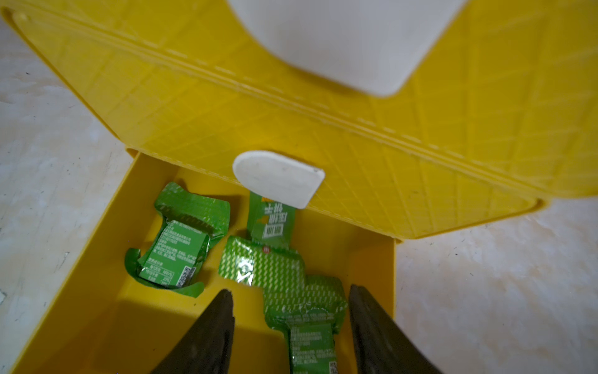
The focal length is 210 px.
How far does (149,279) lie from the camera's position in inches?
5.86

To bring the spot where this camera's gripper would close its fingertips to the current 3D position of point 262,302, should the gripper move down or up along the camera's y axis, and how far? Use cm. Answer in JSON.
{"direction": "down", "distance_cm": 4.4}

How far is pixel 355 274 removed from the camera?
0.189m

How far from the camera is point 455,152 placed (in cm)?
6.2

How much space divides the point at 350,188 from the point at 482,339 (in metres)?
0.235

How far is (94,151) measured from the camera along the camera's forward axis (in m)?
0.199

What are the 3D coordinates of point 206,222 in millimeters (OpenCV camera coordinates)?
(-72, 33, 176)

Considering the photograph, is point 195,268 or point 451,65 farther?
point 195,268

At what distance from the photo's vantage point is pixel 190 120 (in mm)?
85

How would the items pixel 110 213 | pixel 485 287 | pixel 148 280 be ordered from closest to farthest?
1. pixel 110 213
2. pixel 148 280
3. pixel 485 287

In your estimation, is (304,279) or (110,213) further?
(304,279)

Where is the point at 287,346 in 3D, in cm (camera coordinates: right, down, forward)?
(-0.3, 11.9, 16.0)

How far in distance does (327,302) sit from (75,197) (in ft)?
0.752

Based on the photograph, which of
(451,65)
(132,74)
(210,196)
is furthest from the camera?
(210,196)

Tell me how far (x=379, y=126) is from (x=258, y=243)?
137mm

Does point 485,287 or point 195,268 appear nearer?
point 195,268

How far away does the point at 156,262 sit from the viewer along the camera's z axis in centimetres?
15.3

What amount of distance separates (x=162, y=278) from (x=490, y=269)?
0.323m

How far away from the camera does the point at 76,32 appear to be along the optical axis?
0.063m

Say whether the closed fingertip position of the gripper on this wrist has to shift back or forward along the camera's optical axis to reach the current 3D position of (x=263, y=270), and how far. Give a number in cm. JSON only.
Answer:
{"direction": "forward", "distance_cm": 6.9}

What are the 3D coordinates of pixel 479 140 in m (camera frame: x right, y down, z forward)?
(0.051, -0.010, 0.056)

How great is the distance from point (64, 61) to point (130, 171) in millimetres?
71

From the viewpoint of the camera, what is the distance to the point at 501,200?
76 mm

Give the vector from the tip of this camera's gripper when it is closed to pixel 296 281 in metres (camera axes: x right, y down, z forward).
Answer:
(0.003, 0.025, 0.072)

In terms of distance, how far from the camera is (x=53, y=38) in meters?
0.067

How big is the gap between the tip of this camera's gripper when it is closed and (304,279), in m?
0.080

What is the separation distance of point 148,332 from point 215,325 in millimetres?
125
